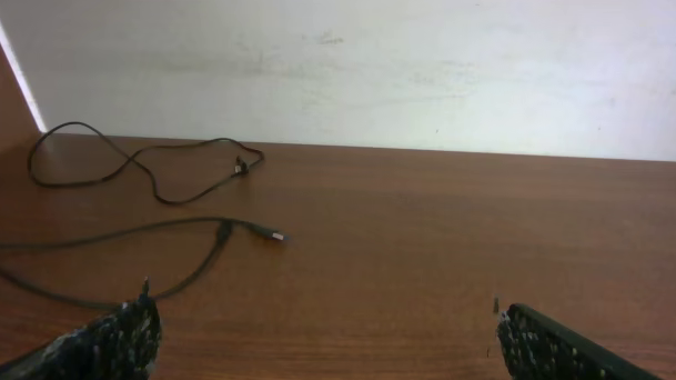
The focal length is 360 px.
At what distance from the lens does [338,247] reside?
0.389 meters

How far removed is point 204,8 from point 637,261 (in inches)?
25.38

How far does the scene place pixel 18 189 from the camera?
467mm

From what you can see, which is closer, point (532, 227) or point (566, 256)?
point (566, 256)

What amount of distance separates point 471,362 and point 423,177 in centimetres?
30.5

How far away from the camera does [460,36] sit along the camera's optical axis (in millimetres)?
535

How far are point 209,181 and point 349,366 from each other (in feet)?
1.091

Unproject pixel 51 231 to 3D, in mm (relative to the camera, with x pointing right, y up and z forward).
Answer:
(-316, -46, 394)

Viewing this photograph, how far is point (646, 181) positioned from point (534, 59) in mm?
253

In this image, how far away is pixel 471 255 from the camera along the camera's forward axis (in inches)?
15.08

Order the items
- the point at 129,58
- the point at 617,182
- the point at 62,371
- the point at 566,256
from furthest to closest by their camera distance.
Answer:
the point at 129,58, the point at 617,182, the point at 566,256, the point at 62,371

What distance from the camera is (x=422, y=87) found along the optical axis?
22.63 inches

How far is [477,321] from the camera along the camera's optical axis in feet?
1.006

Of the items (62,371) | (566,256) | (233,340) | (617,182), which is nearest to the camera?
(62,371)

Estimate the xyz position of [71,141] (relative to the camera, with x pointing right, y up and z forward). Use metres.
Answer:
(-0.453, 0.082, 0.607)

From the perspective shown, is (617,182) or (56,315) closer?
(56,315)

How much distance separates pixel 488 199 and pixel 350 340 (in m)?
0.299

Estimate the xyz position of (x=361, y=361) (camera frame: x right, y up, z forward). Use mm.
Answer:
(18, -130, 271)

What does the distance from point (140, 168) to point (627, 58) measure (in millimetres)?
746

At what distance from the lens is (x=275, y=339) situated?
0.938ft

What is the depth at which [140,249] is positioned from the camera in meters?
0.375

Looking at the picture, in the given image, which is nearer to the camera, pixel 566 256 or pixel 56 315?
pixel 56 315

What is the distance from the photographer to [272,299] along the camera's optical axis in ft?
1.055
